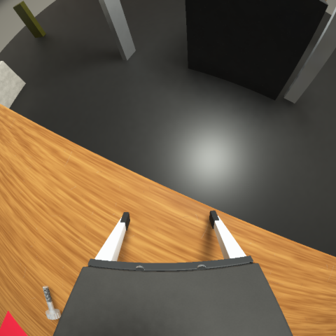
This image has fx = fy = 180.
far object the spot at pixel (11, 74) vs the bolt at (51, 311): the spot at pixel (11, 74)
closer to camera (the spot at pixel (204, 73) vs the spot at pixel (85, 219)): the spot at pixel (85, 219)
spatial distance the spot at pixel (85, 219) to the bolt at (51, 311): 13.1 cm
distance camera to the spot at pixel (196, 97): 113.6 cm
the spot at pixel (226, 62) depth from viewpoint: 99.1 cm
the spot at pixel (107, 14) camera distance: 85.7 cm
